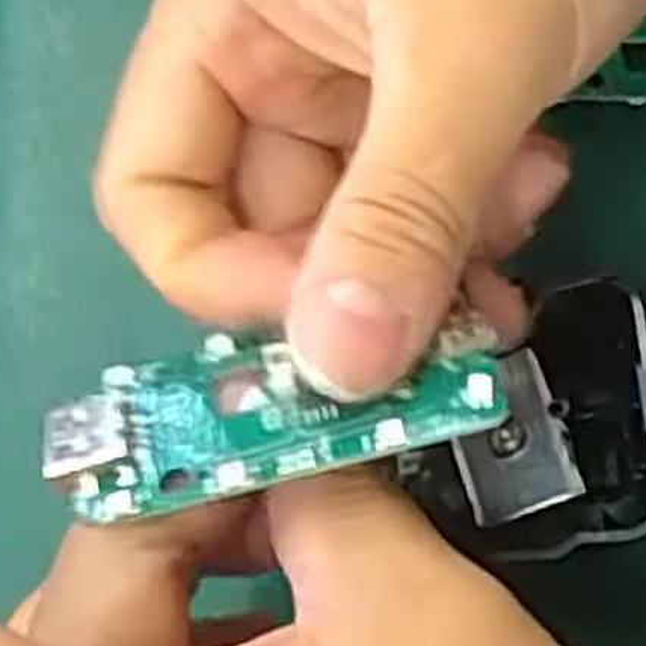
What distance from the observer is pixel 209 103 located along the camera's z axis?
0.18m

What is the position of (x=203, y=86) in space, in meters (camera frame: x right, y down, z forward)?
(-0.018, -0.036, 0.182)

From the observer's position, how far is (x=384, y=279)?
0.17 metres

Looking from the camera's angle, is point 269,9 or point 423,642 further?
point 269,9

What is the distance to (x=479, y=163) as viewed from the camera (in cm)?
16.5

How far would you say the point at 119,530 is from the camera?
168 mm

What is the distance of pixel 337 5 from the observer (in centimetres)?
17.6

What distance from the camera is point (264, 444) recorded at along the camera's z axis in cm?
17.1

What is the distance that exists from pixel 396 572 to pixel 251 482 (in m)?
0.02

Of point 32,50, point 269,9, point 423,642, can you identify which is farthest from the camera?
point 32,50

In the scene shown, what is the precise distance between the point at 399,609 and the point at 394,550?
0.01 metres

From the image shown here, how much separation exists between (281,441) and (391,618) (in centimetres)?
3.0

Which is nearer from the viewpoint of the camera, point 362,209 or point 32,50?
point 362,209

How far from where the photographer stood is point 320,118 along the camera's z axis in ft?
0.65

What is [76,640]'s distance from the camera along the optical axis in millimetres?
159

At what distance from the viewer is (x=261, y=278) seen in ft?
0.59

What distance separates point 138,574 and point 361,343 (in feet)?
0.14

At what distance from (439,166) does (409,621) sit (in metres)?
0.06

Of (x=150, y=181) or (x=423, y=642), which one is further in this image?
(x=150, y=181)

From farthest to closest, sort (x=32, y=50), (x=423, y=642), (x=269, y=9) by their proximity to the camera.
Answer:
1. (x=32, y=50)
2. (x=269, y=9)
3. (x=423, y=642)

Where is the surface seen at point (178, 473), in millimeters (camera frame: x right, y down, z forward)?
(-20, 20, 171)

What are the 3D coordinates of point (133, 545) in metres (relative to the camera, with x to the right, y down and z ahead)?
(-0.025, 0.029, 0.167)
